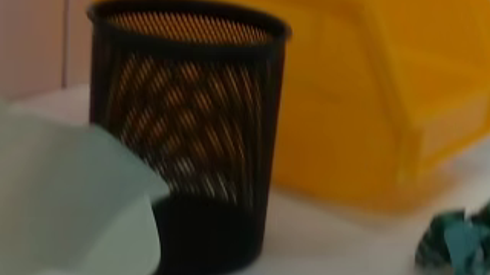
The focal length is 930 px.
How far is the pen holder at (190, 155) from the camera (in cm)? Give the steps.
True size: about 6.6 cm
Edges: (114, 137), (276, 137)
Apparent size = 276 - 114 = 162 px
Depth = focal length * true size / apparent size = 930 * 6.6 / 162 = 37.9 cm
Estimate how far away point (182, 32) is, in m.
0.427
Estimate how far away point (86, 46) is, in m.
0.608
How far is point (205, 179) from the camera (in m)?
0.379
